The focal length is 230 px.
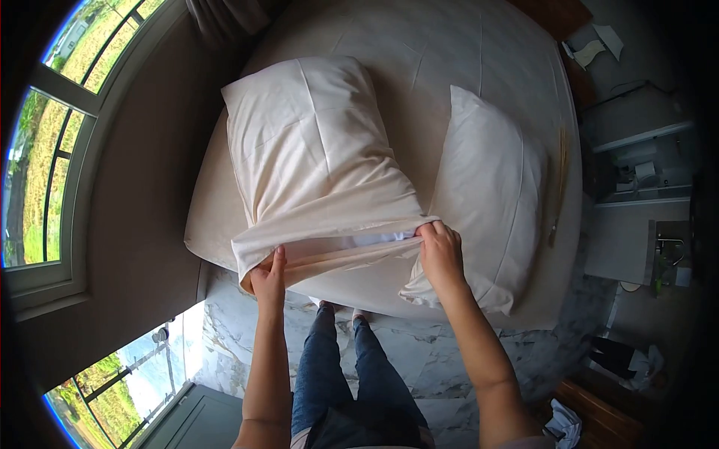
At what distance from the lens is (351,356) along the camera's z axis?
1.092 meters

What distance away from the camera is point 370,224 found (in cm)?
37.0

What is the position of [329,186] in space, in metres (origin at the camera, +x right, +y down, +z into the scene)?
(-0.047, -0.071, 0.406)

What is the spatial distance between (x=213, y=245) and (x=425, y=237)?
1.933 ft

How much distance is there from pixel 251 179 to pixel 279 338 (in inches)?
12.44

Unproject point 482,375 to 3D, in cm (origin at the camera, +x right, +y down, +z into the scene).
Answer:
(20.3, 23.7, 26.7)

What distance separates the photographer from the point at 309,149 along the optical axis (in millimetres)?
405

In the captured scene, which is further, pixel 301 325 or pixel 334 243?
pixel 301 325

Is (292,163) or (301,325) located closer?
(292,163)

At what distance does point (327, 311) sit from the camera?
3.373 feet

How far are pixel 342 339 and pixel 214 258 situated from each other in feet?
2.631

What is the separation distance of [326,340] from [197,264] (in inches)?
28.73

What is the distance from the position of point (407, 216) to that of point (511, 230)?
316 millimetres

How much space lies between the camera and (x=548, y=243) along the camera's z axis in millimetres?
635

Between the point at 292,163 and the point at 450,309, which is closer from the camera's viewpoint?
the point at 450,309

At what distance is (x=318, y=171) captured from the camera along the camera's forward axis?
40.3 centimetres

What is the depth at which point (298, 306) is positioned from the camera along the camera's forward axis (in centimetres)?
109.2

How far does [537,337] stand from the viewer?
1.214 m

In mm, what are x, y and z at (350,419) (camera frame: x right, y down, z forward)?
(-9, 348, 304)

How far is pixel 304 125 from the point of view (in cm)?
40.8

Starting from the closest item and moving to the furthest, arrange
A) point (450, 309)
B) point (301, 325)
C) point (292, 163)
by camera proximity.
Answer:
point (450, 309) → point (292, 163) → point (301, 325)

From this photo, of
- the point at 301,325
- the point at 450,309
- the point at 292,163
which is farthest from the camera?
the point at 301,325

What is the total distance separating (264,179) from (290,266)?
18.3 centimetres
